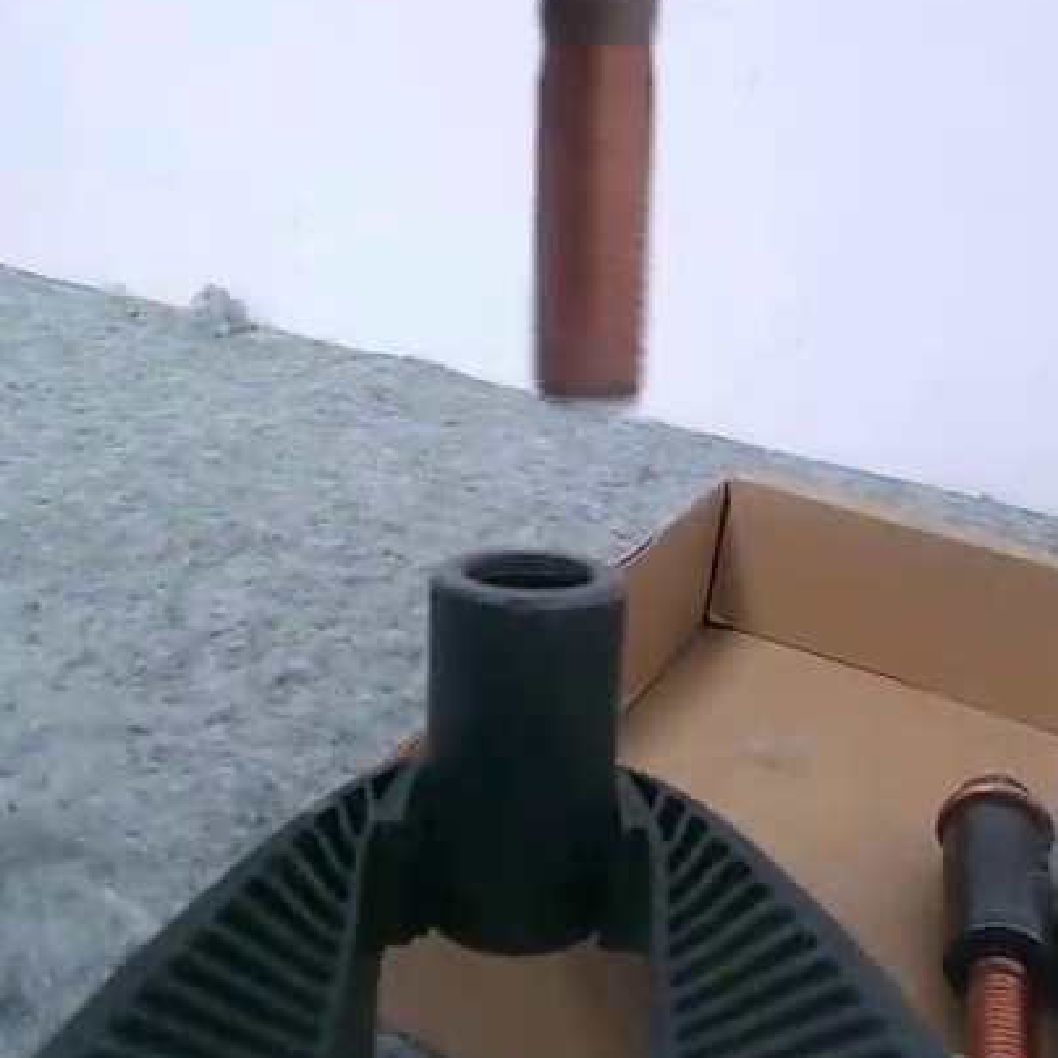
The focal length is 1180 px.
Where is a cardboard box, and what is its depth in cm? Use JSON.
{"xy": [836, 658], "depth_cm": 28.4}
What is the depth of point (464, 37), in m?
0.436
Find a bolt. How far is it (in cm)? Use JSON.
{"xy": [993, 823], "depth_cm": 21.1}
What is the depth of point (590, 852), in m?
0.119
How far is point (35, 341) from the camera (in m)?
0.481
